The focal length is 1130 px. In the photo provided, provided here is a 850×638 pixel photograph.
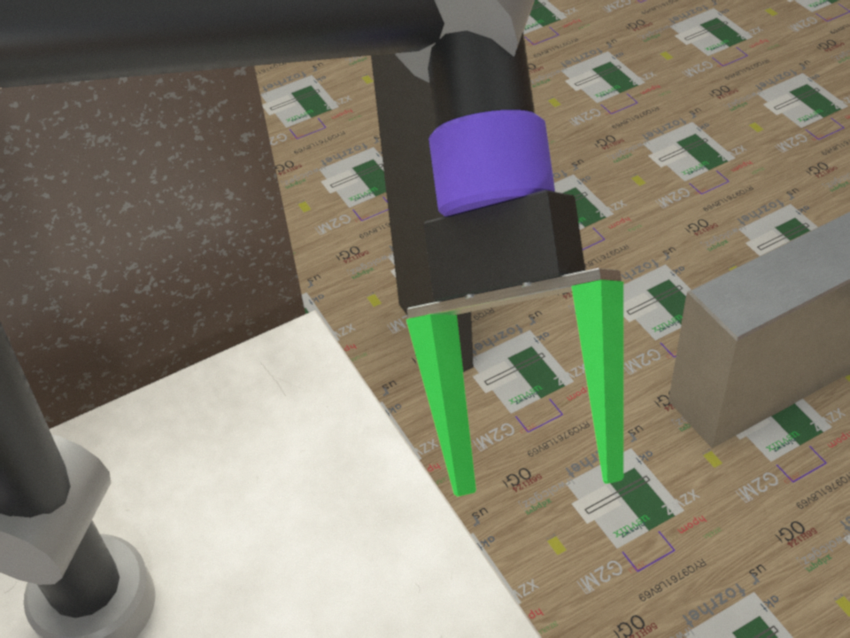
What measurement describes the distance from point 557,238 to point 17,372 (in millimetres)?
310

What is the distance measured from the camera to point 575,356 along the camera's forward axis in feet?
6.911

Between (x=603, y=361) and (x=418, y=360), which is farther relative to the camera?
(x=418, y=360)

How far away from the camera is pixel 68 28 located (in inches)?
18.86

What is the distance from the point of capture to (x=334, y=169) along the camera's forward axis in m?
2.497

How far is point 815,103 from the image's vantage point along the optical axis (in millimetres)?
2551

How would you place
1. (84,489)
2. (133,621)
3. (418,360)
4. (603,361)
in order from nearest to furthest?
(603,361), (418,360), (84,489), (133,621)

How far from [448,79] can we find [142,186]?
1.415ft

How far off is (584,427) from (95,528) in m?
1.331

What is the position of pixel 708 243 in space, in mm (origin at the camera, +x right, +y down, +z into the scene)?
(575, -153, 2280)

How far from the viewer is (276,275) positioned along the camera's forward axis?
1.066m

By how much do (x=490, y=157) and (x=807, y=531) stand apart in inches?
58.30

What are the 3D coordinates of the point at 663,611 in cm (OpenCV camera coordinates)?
(37.3, 45.7, 175.9)

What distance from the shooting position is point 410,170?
6.007ft

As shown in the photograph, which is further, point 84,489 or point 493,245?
point 84,489

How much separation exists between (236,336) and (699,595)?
100.8 cm

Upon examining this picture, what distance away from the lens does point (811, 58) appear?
2.661m

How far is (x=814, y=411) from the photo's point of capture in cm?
199.3

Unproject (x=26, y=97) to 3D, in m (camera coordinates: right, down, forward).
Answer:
(-0.289, -0.160, 0.817)

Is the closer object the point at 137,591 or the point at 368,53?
the point at 368,53

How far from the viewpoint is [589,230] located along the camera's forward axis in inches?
91.49

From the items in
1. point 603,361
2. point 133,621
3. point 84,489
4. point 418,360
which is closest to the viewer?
point 603,361

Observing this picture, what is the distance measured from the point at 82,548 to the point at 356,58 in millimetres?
2165
